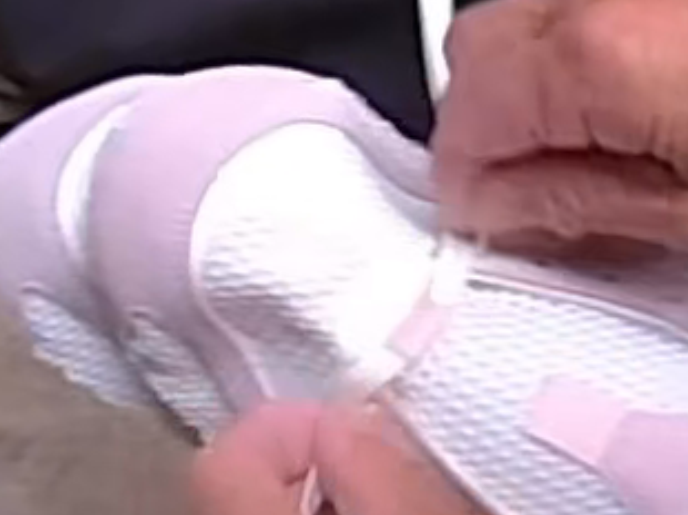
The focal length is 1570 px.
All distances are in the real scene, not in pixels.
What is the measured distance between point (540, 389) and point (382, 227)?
0.05 metres

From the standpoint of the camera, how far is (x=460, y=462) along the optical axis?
362mm

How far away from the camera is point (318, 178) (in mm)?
372

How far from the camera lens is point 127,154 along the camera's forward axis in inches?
14.69

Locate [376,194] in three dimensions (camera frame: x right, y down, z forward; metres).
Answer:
(0.008, -0.015, 0.377)

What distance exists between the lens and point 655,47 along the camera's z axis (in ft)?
1.03

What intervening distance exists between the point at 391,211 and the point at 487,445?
6.1 cm

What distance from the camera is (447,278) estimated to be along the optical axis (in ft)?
1.22

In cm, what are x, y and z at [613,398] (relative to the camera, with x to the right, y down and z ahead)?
(6.2, 3.2, 36.1)

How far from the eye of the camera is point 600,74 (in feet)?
1.03

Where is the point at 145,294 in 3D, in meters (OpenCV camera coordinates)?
(-0.047, 0.009, 0.376)

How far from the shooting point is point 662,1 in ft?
1.05

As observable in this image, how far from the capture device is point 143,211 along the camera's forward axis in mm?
370

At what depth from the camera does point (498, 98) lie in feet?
1.11
